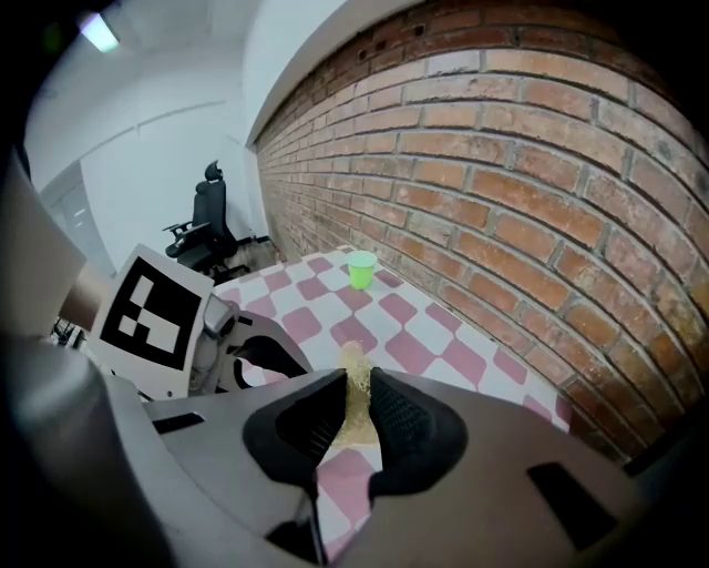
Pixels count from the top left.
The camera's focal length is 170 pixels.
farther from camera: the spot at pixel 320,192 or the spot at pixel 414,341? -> The spot at pixel 320,192.
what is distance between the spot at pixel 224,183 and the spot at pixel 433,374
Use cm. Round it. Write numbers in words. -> One hundred eighty-seven centimetres.
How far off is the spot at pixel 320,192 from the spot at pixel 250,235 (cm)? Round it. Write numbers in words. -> Two hundred thirty-four centimetres.
